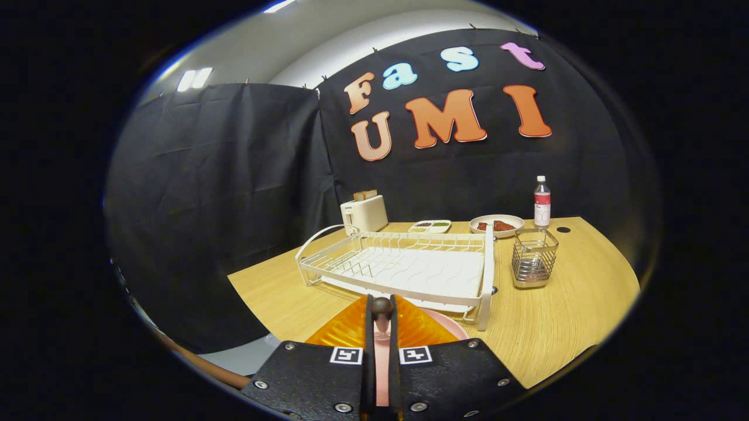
1. Can I get the width of the white toaster at pixel (363, 214)? Reply in plain English.
Somewhere near 18.2 cm.
2. Report the depth value at the small divided dish at pixel (435, 225). Reply in plain English.
Somewhere near 68.1 cm.
3. what is distance of the white toaster at pixel (363, 214) to the camera
Reply in plain English.
I'd say 70.6 cm.
